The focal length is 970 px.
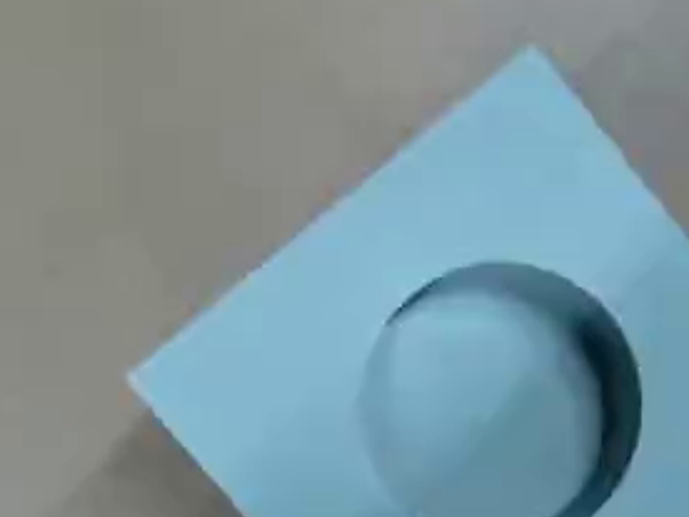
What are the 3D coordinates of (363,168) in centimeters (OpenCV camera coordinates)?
(0.5, -2.2, 24.8)

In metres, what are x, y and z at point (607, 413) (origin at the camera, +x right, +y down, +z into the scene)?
(0.049, 0.029, 0.175)

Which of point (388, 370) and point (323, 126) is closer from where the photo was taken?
point (388, 370)

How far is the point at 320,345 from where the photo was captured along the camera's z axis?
0.528 feet

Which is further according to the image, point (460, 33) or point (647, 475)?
point (460, 33)

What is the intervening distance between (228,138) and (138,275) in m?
0.041

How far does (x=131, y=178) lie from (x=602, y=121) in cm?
12.1

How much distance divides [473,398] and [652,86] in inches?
4.78

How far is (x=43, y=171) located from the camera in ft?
0.802

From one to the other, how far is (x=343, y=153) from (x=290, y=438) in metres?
0.106

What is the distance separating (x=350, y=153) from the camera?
248 millimetres

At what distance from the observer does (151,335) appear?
242mm

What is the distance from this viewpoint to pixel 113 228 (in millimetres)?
244

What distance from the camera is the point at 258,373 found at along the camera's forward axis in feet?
0.522

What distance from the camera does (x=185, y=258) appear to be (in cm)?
24.4

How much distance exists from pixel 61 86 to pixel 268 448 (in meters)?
0.127

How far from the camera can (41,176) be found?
9.61 inches

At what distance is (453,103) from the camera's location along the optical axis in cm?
25.1

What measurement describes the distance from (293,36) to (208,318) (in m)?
0.113

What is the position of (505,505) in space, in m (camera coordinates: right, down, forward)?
(0.029, 0.045, 0.172)
